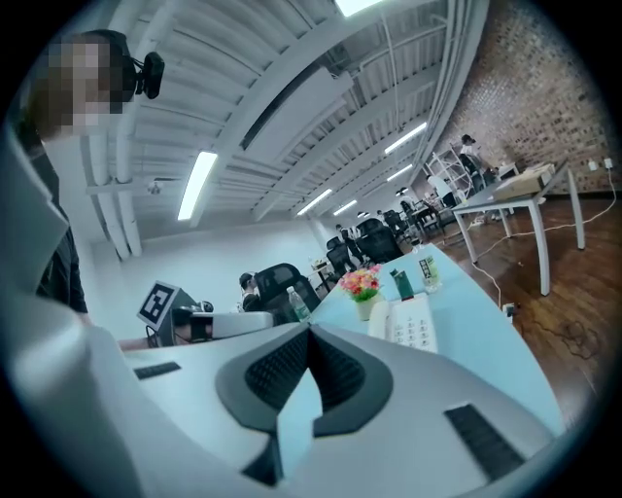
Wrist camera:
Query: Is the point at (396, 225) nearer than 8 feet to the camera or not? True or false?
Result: False
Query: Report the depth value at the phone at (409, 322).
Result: 1.0 feet
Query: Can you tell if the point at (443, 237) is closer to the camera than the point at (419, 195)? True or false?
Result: True
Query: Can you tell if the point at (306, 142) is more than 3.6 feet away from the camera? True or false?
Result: True
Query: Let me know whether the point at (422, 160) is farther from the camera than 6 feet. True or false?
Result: True
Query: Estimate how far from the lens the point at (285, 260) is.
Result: 12.7 feet
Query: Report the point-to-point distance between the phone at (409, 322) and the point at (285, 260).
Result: 12.1 feet
